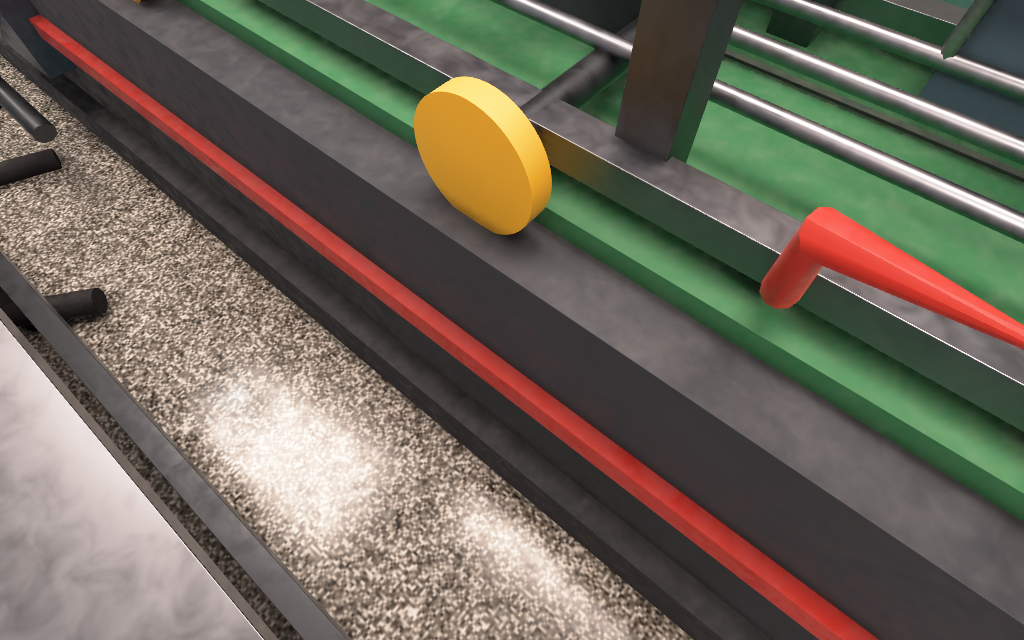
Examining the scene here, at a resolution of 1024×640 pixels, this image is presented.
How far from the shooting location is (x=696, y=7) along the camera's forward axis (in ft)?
2.263

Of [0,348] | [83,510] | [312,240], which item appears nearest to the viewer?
[83,510]

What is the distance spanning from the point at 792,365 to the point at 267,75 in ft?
4.015

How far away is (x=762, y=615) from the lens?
3.849ft

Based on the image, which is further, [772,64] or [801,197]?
[772,64]

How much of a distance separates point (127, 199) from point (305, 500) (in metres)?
1.512

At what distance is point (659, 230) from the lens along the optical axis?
3.056 feet

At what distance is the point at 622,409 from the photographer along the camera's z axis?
97.8 centimetres

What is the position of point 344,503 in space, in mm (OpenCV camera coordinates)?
(-474, 519, 1557)

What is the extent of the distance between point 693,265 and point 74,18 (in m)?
1.970

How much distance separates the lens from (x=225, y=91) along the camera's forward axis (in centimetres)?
123.7

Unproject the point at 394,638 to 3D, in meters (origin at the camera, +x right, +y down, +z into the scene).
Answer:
(-0.294, 0.797, 1.378)

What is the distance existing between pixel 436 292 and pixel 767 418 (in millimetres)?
694

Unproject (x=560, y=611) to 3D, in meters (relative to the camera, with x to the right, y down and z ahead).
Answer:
(0.125, 0.749, 1.416)

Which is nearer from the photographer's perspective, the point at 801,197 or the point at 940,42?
the point at 801,197

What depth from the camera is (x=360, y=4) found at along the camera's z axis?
1127 millimetres

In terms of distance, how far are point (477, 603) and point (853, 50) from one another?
159.9 centimetres

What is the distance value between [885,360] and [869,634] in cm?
48.0

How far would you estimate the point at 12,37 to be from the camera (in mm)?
1994

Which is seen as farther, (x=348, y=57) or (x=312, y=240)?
(x=312, y=240)

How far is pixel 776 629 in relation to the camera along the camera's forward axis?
1.173 metres

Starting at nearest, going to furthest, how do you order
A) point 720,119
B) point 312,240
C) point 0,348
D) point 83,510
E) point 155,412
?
point 83,510 < point 0,348 < point 720,119 < point 312,240 < point 155,412

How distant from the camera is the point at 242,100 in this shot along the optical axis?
1.206 meters
